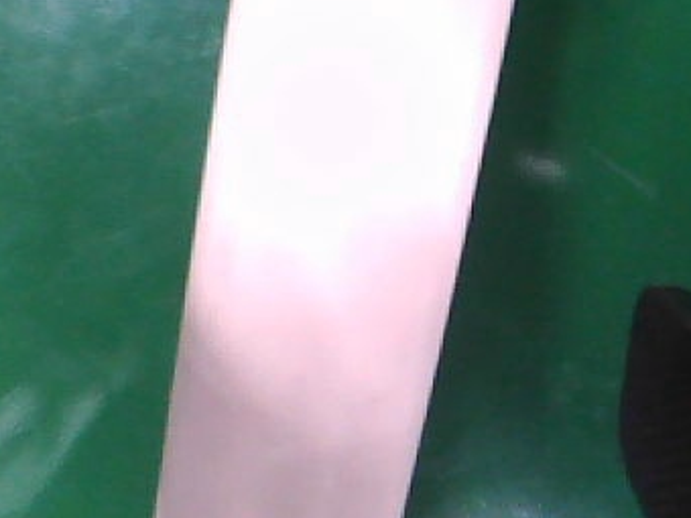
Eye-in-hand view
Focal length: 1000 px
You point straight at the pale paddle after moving 0.6 cm right and 1.4 cm up.
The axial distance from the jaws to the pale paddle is 2.7 cm.
